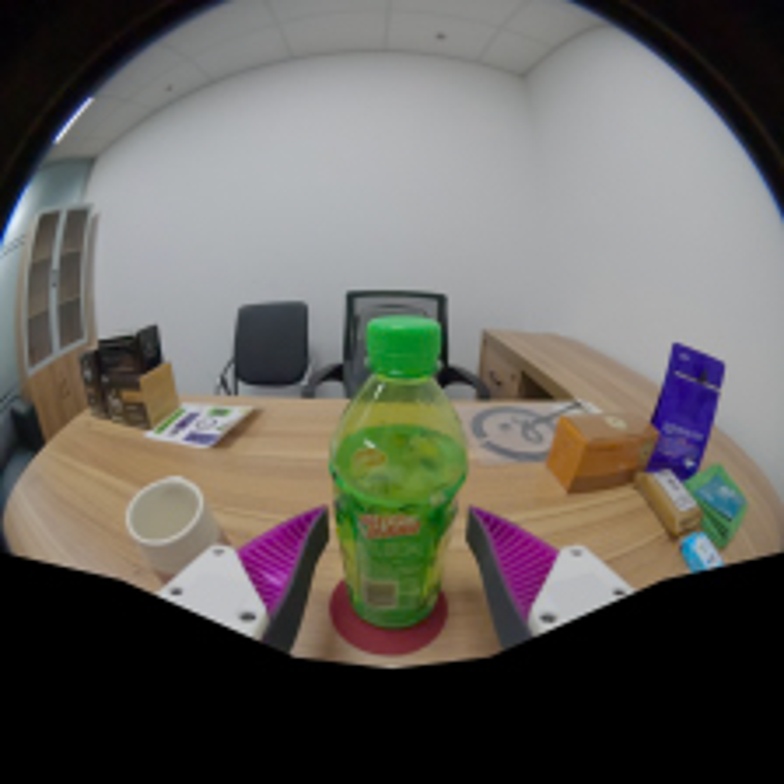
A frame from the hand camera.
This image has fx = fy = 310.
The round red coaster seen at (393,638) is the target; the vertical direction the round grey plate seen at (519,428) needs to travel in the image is down.
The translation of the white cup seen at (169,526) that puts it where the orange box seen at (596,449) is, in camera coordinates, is 41.8 cm right, 5.0 cm up and 9.6 cm forward.
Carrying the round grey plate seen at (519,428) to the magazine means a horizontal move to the left in the frame.
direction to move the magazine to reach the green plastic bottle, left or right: right
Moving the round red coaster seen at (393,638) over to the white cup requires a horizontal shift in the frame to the left.
